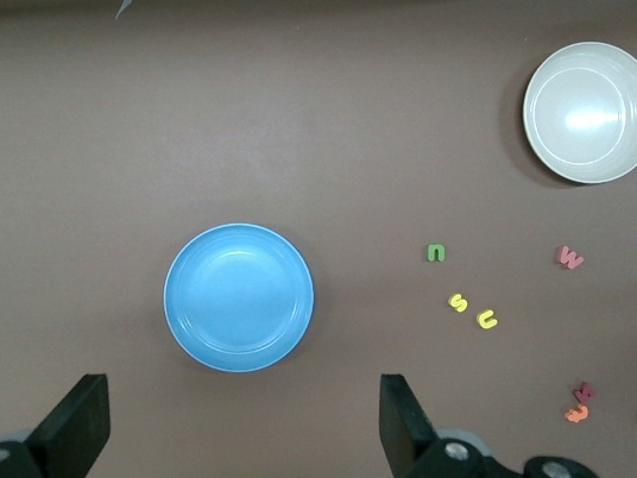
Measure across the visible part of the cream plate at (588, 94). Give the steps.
True size ~ 19.6 cm
Edges: (587, 43), (587, 182)
Size in pixels = 182 - 43 = 139 px
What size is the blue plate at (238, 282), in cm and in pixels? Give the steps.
True size ~ 19.9 cm
Edges: (164, 297), (313, 297)
Size in pixels = 313 - 164 = 149 px
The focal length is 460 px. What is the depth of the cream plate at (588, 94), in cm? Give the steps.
Depth = focal length * true size / size in pixels = 460 * 19.6 / 139 = 64.9 cm
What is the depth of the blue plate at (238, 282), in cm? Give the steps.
Depth = focal length * true size / size in pixels = 460 * 19.9 / 149 = 61.4 cm
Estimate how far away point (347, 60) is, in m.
0.641
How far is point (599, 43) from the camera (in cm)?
64.1
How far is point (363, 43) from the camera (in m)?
0.643
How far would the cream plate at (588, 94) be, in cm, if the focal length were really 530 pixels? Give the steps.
Depth = focal length * true size / size in pixels = 530 * 19.6 / 139 = 74.7 cm
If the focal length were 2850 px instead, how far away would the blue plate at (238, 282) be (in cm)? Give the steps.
Depth = focal length * true size / size in pixels = 2850 * 19.9 / 149 = 380.6 cm
